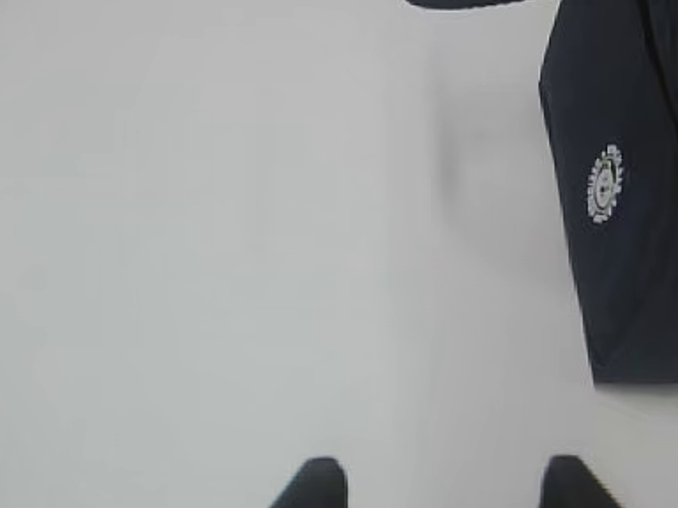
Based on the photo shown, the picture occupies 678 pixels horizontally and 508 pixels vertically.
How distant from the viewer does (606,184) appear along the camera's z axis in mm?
377

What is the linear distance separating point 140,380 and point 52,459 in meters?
0.053

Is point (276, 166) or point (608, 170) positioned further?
point (276, 166)

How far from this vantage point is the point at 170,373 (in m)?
0.438

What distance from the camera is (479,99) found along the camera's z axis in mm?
528

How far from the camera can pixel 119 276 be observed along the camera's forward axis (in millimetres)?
484

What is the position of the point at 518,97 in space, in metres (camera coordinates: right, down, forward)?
(0.109, -0.095, 0.523)

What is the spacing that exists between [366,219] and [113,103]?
19.9 centimetres

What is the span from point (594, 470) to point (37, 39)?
47.8cm

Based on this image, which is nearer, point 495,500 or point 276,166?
point 495,500

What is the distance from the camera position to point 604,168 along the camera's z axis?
381 millimetres

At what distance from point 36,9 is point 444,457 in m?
0.461

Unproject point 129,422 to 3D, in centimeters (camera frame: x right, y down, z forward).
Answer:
(-9.9, 8.1, 42.4)

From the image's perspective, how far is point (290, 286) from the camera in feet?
1.508

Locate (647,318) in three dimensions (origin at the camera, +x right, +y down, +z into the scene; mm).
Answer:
(123, 26, 336)

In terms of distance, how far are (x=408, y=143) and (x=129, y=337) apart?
19.1 cm

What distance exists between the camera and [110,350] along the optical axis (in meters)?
0.453

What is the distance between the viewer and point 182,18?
62.5cm

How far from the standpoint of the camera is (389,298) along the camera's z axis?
0.444 meters

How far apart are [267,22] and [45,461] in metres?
0.330
